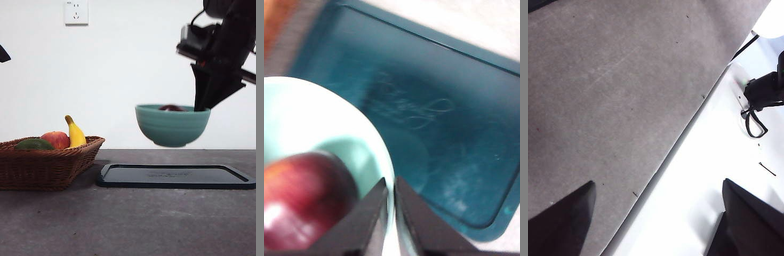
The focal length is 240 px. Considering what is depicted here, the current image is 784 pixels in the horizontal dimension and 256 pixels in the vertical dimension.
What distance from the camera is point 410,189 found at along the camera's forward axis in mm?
105

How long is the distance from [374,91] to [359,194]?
13.3 cm

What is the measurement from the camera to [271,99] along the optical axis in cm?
13.2

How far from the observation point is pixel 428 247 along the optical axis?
0.221 ft

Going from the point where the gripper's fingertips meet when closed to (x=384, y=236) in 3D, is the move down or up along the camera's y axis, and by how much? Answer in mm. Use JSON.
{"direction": "down", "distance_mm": 20}

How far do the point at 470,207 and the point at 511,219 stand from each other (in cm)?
3.7

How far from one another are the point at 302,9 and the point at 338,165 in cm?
22.9

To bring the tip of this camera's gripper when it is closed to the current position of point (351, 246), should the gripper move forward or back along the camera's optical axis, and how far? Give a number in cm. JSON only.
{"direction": "back", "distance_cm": 5.5}

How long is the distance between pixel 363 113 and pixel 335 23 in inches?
4.22

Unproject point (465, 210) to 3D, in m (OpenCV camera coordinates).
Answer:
(0.067, 0.076, 0.222)

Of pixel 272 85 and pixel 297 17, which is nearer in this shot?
pixel 272 85

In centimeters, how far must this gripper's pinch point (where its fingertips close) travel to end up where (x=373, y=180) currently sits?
2.2

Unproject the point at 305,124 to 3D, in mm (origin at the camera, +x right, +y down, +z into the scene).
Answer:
(-53, -2, 148)

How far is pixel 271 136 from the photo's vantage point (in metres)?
0.151

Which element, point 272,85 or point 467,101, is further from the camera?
point 467,101

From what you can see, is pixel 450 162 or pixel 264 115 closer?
pixel 264 115

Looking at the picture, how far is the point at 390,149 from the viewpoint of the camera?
0.793 feet

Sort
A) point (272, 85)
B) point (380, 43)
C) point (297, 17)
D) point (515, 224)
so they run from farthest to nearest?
point (297, 17) > point (380, 43) > point (515, 224) > point (272, 85)

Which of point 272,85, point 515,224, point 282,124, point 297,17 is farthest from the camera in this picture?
point 297,17

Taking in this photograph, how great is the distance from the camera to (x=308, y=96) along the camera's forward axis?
0.129m

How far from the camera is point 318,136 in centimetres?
15.4

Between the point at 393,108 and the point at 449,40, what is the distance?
0.283ft

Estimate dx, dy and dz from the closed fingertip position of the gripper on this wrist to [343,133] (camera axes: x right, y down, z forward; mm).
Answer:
(-30, -26, 23)

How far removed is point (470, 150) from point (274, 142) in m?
0.166

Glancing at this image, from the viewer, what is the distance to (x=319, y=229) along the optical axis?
0.118 metres

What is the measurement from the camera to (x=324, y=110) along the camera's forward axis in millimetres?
137

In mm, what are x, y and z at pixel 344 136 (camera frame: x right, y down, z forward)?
(-29, 5, 147)
